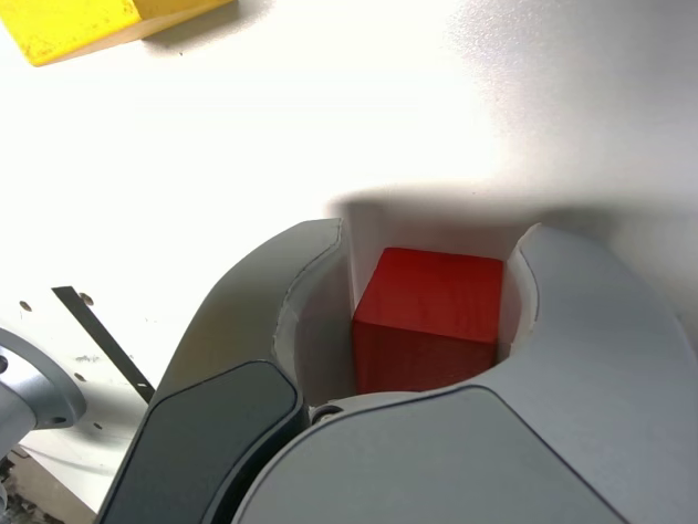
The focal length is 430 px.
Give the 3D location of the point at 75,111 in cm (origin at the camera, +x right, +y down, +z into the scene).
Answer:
(-10.5, -5.8, 16.3)

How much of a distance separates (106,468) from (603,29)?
0.49m

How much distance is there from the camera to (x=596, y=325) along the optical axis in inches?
2.80

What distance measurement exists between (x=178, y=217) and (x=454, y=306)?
120 millimetres

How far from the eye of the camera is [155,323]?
0.759 ft

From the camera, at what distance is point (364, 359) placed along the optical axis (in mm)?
124

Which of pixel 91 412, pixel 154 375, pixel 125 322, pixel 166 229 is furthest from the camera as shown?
pixel 91 412

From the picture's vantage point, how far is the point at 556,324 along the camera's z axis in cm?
7.2

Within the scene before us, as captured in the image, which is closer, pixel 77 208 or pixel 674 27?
pixel 674 27

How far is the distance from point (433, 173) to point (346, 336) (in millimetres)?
56

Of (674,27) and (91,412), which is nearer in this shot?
(674,27)

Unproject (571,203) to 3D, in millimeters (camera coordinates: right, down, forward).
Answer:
(64, -17, 124)

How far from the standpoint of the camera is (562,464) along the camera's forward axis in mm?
52

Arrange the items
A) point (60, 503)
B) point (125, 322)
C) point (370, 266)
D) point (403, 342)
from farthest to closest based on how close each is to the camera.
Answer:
1. point (60, 503)
2. point (125, 322)
3. point (370, 266)
4. point (403, 342)

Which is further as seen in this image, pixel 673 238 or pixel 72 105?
pixel 72 105

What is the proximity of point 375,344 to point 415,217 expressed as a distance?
46 millimetres

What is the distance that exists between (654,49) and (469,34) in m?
0.04

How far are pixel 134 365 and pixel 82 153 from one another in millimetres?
145

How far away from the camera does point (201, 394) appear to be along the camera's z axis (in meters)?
0.07

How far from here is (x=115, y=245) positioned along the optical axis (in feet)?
0.67

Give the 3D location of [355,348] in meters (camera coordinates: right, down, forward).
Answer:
(0.002, 0.025, 0.123)

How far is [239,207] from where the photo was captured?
0.540ft

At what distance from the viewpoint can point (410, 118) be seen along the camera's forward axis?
0.12 m
